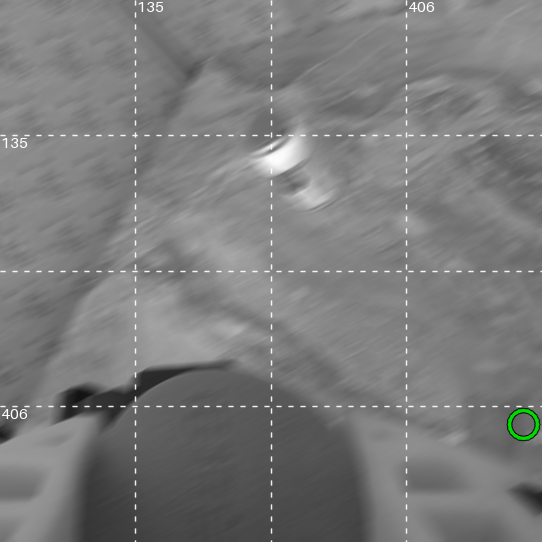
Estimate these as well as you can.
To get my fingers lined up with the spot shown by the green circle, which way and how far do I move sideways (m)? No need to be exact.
Right: 0.18 meters.
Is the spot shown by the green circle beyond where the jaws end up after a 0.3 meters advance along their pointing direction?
No.
